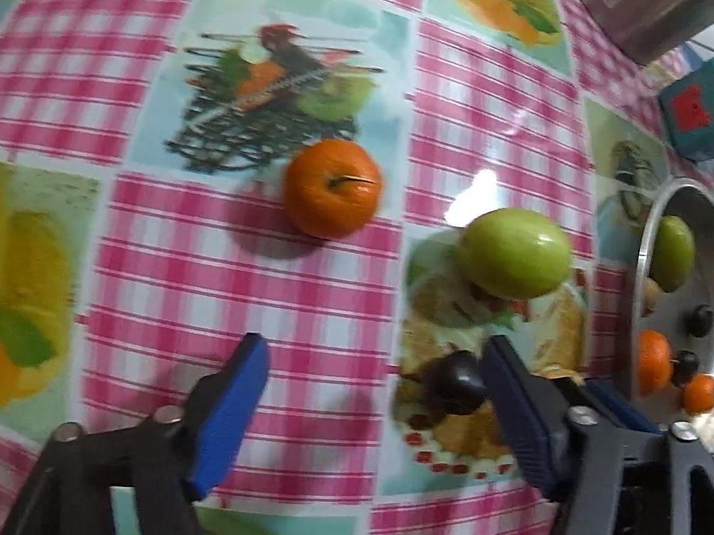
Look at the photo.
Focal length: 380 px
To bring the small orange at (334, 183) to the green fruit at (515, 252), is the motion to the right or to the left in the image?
Right.
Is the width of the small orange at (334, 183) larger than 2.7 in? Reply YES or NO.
NO.
